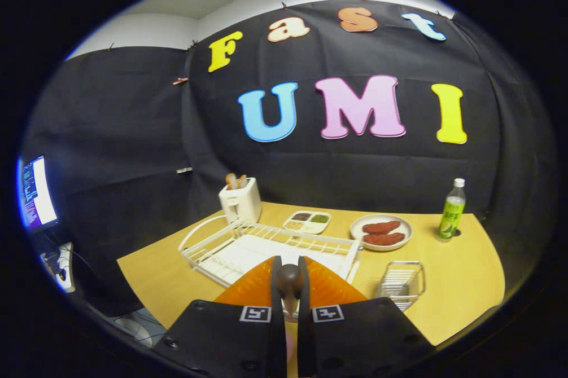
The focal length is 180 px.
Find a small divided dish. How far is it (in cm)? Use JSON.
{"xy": [306, 222], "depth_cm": 63.4}
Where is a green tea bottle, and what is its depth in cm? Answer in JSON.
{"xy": [444, 234], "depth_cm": 37.6}
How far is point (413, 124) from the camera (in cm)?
58.8
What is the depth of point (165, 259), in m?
0.456
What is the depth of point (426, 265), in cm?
32.1
